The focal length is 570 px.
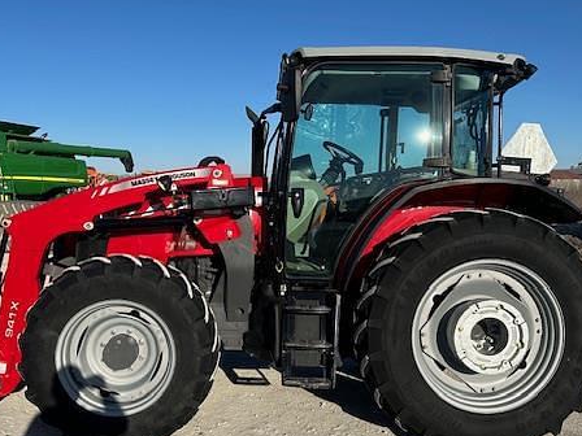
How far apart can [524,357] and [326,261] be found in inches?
49.4

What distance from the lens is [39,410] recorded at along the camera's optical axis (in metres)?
3.28

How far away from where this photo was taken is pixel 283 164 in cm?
355

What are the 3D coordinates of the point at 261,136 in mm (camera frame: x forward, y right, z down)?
(4201, -215, -594)

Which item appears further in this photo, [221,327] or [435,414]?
[221,327]

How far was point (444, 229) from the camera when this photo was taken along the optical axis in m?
3.10

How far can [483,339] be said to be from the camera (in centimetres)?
328

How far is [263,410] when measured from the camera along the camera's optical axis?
11.8 feet

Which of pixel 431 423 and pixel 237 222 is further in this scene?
pixel 237 222

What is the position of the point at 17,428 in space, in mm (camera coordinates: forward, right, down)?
(3211, -1575, 1216)

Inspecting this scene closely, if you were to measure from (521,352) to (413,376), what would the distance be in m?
0.69

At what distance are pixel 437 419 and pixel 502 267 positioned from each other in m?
0.92

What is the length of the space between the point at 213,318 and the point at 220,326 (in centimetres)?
44

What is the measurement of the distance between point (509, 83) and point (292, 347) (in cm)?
208

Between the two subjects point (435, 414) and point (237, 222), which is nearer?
point (435, 414)

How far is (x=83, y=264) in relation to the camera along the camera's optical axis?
3.14 meters

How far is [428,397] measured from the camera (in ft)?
9.95

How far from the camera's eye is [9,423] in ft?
10.7

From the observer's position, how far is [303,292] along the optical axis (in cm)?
336

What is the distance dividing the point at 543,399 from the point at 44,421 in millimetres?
2724

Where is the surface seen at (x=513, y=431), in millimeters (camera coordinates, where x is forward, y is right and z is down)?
(3021, 1181, 1134)
